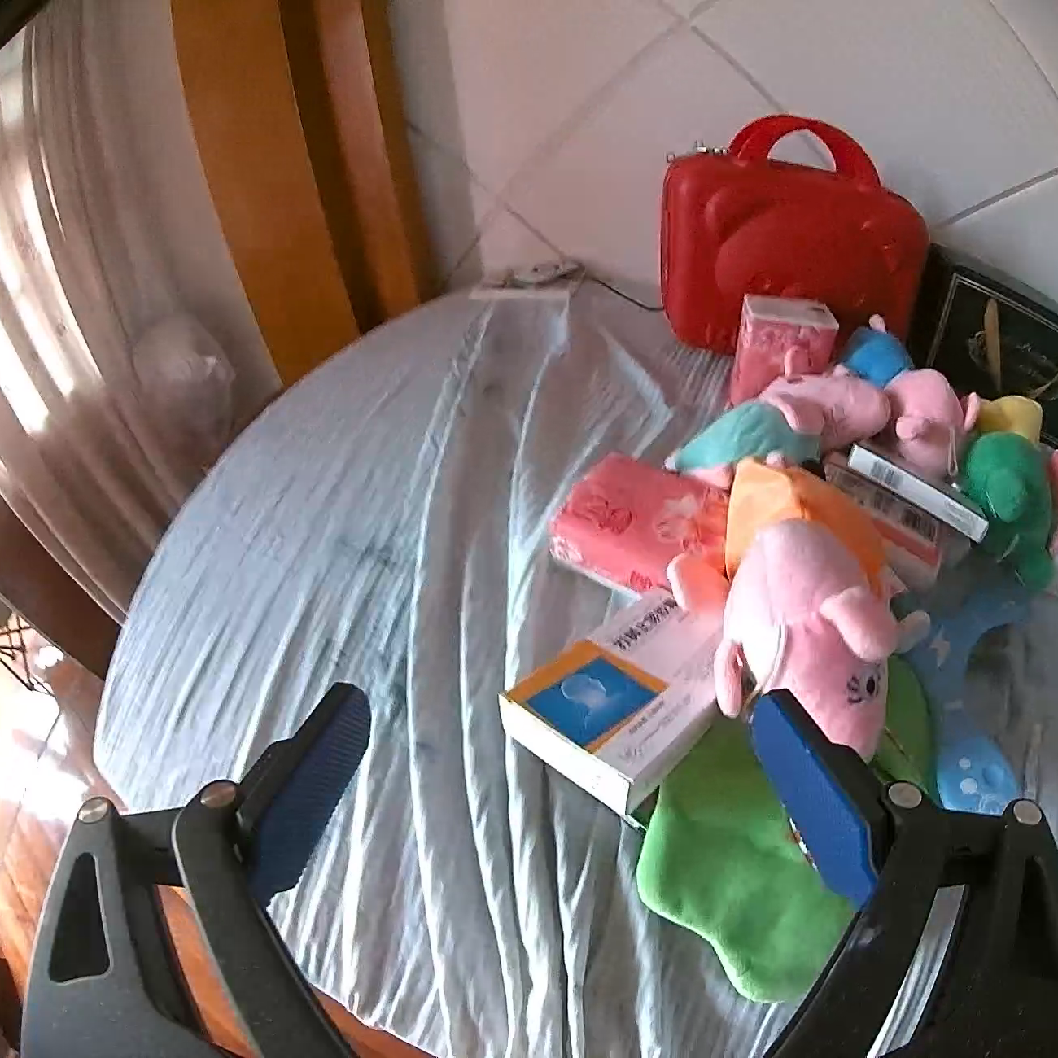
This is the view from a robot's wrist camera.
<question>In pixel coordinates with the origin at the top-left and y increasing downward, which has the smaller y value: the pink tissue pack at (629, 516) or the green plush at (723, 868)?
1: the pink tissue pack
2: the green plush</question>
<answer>1</answer>
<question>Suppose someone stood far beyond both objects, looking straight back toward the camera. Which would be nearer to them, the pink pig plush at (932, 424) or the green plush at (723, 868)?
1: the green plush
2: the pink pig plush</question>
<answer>2</answer>
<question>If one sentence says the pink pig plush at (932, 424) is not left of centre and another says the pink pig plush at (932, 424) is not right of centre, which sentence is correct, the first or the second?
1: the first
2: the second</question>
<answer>1</answer>
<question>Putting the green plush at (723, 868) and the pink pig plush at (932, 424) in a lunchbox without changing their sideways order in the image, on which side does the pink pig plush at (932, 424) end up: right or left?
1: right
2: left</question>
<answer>1</answer>
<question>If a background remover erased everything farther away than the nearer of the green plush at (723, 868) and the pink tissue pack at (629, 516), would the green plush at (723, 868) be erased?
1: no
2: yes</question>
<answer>1</answer>
